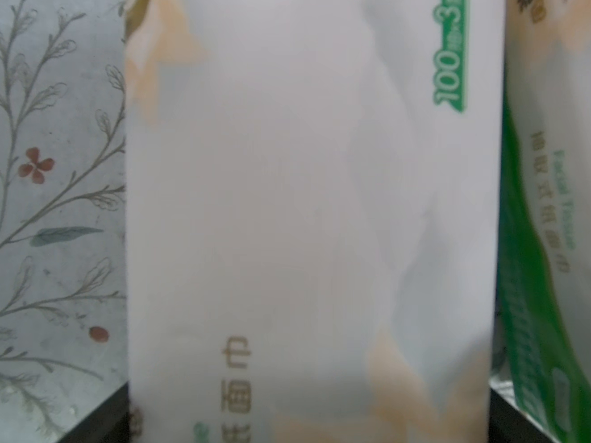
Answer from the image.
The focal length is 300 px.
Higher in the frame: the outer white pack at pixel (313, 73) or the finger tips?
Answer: The outer white pack at pixel (313, 73).
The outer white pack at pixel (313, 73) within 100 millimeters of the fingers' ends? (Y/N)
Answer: Y.
